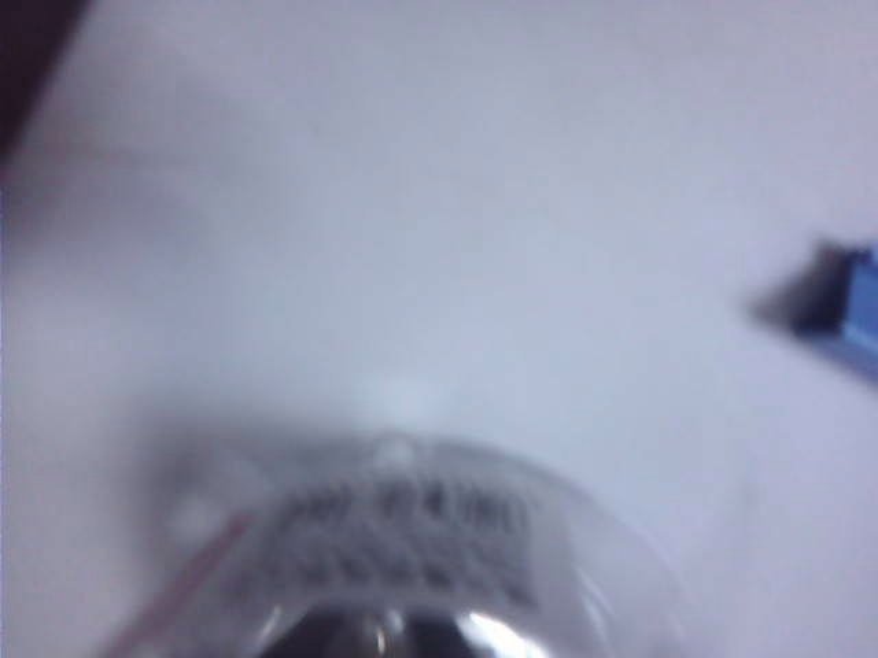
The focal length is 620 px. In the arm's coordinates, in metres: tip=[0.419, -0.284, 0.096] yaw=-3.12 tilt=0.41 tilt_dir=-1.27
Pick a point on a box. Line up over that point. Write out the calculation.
Box: pixel (412, 547)
Going straight down, the gripper lands at: (391, 576)
Offset right in the picture ~ 0.002 m
Offset up in the picture ~ 0.004 m
Picture right, in the arm's axes = (cos(yaw), sin(yaw)) = (cos(-3.12), sin(-3.12)) = (-1.000, -0.022)
Picture up, in the arm's axes = (-sin(yaw), cos(yaw)) = (0.022, -1.000)
Move = offset right * picture right + offset up * picture up = 0.002 * (-1.000, -0.022) + 0.004 * (0.022, -1.000) = (-0.002, -0.004) m
Goal = tip + move = (0.419, -0.284) + (-0.002, -0.004) = (0.417, -0.288) m
Distance to move = sqrt((-0.002)**2 + (-0.004)**2) = 0.004 m
Lined up to begin with (within 0.02 m)? 0.004 < 0.02, so yes
